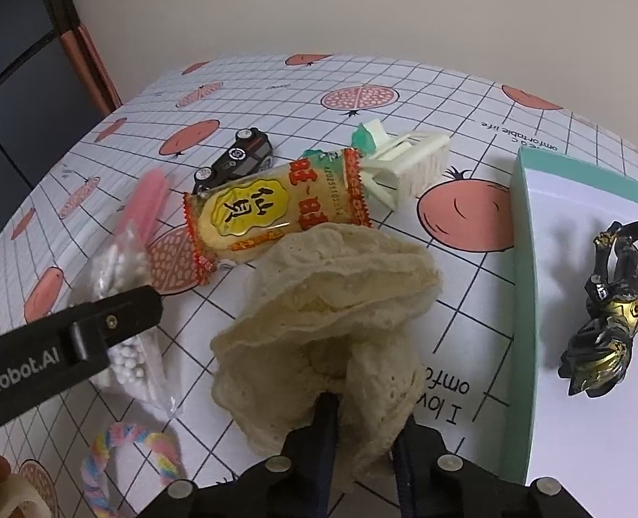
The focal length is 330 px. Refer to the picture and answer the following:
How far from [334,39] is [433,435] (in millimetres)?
467

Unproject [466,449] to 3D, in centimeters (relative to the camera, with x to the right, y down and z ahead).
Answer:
(5.7, 7.3, 10.1)

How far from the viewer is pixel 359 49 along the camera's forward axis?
1.195ft

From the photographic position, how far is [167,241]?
212mm

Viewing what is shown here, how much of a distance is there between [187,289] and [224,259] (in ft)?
0.104

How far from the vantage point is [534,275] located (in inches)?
4.29

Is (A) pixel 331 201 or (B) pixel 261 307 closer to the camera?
(B) pixel 261 307

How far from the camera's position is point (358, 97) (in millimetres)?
287

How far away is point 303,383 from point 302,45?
475 millimetres

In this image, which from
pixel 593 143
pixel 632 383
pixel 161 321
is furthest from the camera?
pixel 593 143

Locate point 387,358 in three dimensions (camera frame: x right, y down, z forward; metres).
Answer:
(0.021, 0.031, 0.097)

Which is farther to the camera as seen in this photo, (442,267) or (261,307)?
(442,267)

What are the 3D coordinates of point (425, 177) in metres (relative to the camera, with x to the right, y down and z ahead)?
(0.060, -0.049, 0.178)

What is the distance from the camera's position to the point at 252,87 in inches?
14.29

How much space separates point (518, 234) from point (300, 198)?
11.3cm

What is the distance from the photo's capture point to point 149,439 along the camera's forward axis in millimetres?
121

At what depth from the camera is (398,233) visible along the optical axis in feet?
0.566

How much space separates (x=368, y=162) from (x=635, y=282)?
0.495ft

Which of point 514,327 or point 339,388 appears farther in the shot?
point 514,327

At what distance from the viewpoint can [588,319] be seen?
11.7cm

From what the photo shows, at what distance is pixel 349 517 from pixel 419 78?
372 millimetres

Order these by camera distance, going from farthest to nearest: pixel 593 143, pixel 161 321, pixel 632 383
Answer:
pixel 593 143 > pixel 161 321 > pixel 632 383

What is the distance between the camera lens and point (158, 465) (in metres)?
0.120
